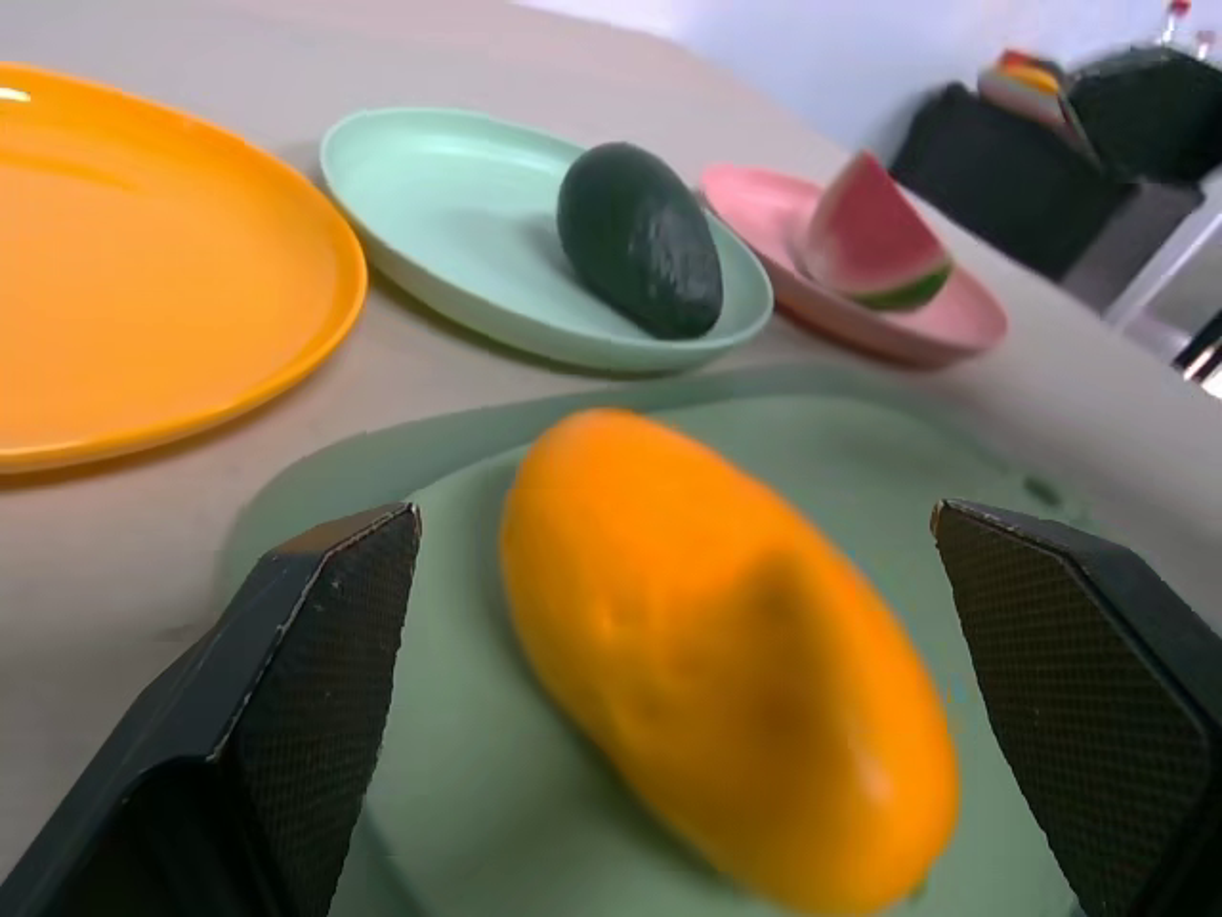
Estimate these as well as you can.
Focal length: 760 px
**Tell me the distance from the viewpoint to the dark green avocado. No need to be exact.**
Roughly 11 inches.

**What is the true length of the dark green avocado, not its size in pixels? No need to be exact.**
Roughly 3 inches.

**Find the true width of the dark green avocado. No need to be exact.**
Roughly 2 inches.

